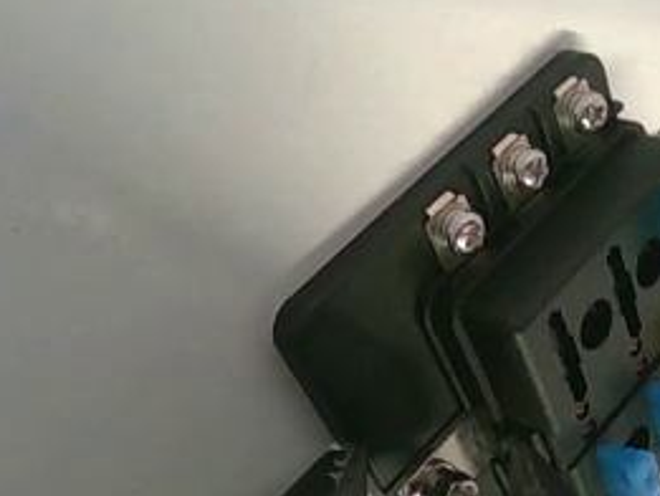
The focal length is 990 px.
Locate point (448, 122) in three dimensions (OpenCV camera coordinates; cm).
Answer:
(1.8, -1.8, 14.7)

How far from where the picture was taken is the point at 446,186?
144 mm

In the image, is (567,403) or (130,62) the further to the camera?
(567,403)

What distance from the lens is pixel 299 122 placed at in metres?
0.130

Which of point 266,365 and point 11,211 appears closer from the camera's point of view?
point 11,211

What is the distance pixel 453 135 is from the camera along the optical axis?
14.8cm

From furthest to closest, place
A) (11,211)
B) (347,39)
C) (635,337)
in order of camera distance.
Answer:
1. (635,337)
2. (347,39)
3. (11,211)

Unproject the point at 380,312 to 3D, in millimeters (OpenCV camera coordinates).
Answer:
(7, 9, 140)

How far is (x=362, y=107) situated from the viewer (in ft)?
0.446

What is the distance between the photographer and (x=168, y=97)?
0.388 ft

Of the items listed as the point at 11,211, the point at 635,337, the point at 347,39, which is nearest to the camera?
the point at 11,211

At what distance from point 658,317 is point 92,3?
0.098 m

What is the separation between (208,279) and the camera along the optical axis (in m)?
0.127

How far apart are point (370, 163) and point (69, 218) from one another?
0.043 m

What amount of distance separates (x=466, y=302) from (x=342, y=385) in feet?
0.070

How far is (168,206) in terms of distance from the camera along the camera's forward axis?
12.1cm

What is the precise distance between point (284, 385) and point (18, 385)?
3.7 centimetres

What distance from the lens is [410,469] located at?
15.0 centimetres

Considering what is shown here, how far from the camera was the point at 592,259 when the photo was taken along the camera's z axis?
0.466 feet

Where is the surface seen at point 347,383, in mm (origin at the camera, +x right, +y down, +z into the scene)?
(3, 19, 140)

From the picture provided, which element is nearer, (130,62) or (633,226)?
(130,62)

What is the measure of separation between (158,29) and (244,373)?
4.5 cm

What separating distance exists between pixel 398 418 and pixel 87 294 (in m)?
0.052
